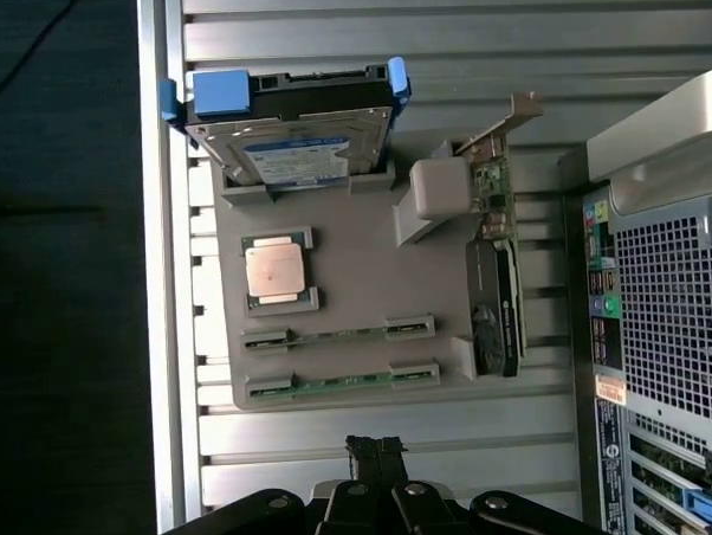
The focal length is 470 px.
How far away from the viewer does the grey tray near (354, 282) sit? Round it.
About 14 inches.
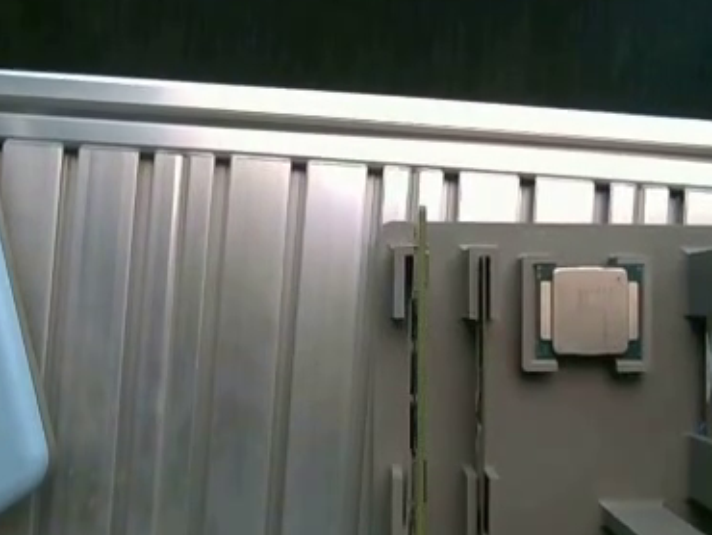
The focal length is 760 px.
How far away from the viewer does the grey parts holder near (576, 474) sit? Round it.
About 15 inches.
